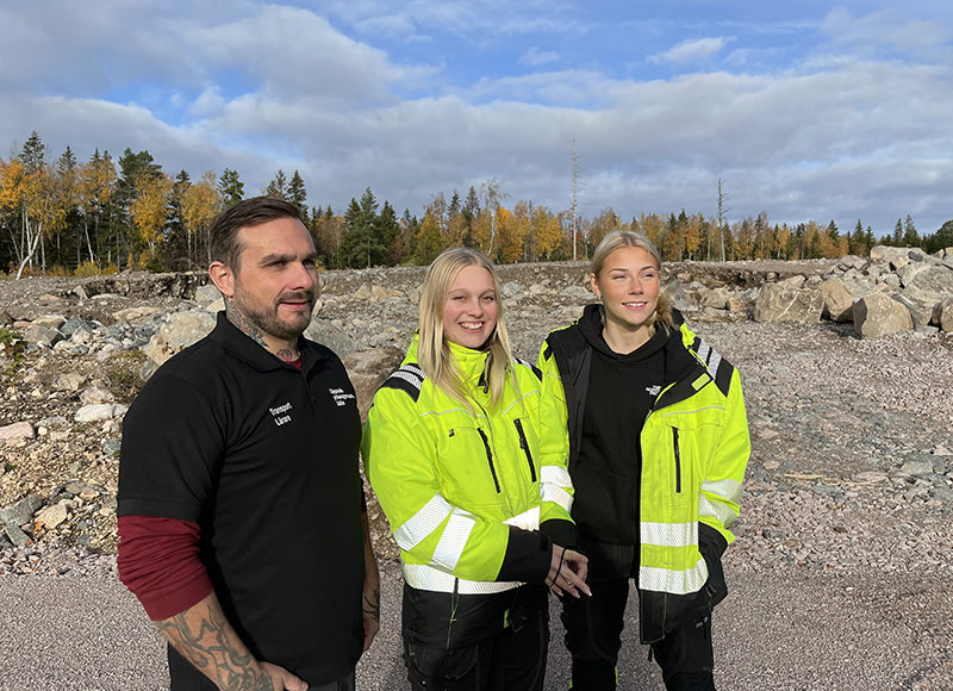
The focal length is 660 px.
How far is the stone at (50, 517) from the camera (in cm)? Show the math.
Endpoints: (39, 525), (66, 504)
Actual size ≈ 34.2 cm
Size in the image = √((66 - 39)² + (525 - 504)²) = 34 px
Distance from the camera = focal length · actual size / size in the image = 660 · 34.2 / 34 = 663.9 cm
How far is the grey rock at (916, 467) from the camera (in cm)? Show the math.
Endpoints: (900, 468), (933, 468)
Actual size ≈ 38.1 cm
Size in the image = 933 - 900 = 33 px
Distance from the camera = focal length · actual size / size in the image = 660 · 38.1 / 33 = 762.0 cm
